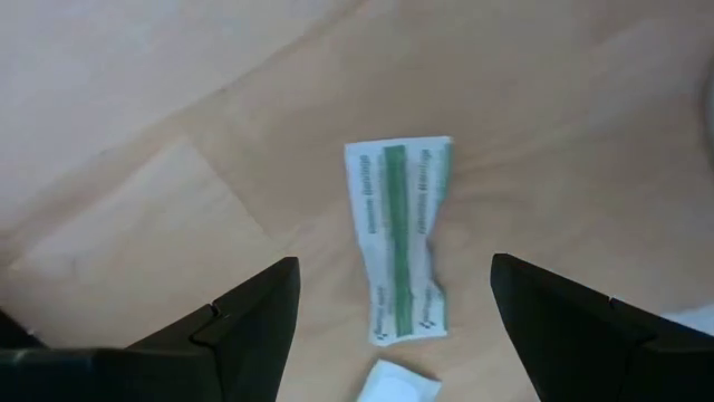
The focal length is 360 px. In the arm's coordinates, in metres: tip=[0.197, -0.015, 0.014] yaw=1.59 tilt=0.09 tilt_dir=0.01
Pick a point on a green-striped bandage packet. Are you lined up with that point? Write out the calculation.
Green-striped bandage packet: pixel (397, 168)
Going straight down, the gripper lands at: (388, 231)
Error right in the picture ~ 0.002 m
Error up in the picture ~ 0.024 m
Picture right, in the arm's axes = (cos(yaw), sin(yaw)) = (cos(1.59), sin(1.59)) = (-0.019, 1.000)
Picture up, in the arm's axes = (-sin(yaw), cos(yaw)) = (-1.000, -0.019)
Move = error right * picture right + error up * picture up = 0.002 * (-0.019, 1.000) + 0.024 * (-1.000, -0.019) = (-0.024, 0.002) m
Goal = tip + move = (0.197, -0.015) + (-0.024, 0.002) = (0.173, -0.013) m
Length of the move = sqrt((-0.024)**2 + 0.002**2) = 0.024 m
Lined up (within 0.02 m)? 0.024 >= 0.02, so no
